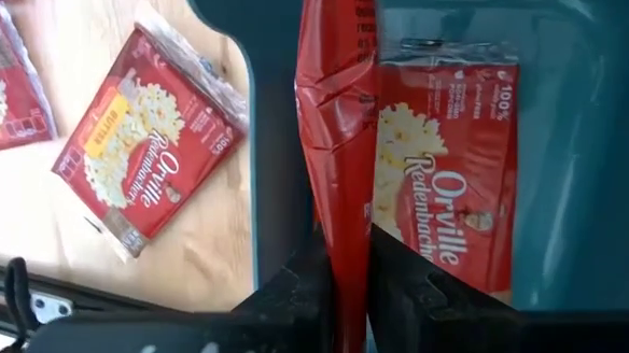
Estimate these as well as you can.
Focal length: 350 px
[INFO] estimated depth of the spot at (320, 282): 6.6 centimetres
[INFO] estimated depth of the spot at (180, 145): 24.5 centimetres
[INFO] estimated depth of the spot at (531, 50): 17.9 centimetres
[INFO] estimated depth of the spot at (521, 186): 19.9 centimetres
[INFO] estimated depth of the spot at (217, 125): 23.1 centimetres
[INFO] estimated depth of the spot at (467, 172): 17.8 centimetres
